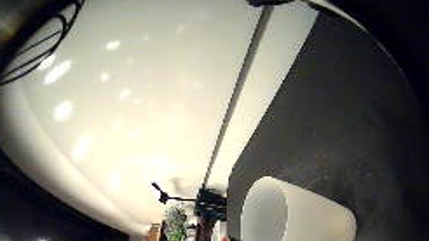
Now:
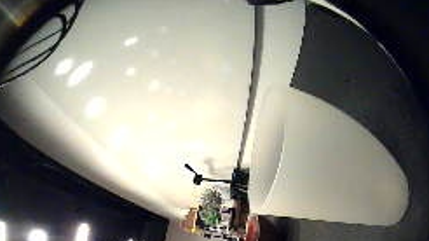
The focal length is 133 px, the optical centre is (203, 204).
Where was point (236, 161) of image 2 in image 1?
[201, 182]
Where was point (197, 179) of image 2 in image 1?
[163, 197]
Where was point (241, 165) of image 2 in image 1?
[206, 185]
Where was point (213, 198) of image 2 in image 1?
[178, 215]
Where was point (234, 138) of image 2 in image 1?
[202, 161]
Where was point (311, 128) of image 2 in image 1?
[296, 228]
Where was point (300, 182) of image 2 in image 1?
out of view
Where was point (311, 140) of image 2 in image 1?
[295, 234]
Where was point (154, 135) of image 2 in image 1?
[123, 151]
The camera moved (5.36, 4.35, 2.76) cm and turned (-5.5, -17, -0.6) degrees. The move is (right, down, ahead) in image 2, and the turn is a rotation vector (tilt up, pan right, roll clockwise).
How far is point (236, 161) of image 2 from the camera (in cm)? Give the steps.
Match in image 1: (201, 182)
Lens distortion: small
Without the rotation = (201, 182) rotated by (5.5, 17, 0.6) degrees = (242, 168)
Shift in y = 168 - 161 = 7 px, too small to triangulate
Depth by eye ≈ 101.7 cm
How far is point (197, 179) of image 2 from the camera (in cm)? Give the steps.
Match in image 1: (163, 197)
Lens distortion: small
Without the rotation = (163, 197) rotated by (5.5, 17, 0.6) degrees = (204, 184)
Shift in x = 204 - 197 = 7 px, too small to triangulate
Depth by eye ≈ 118.3 cm
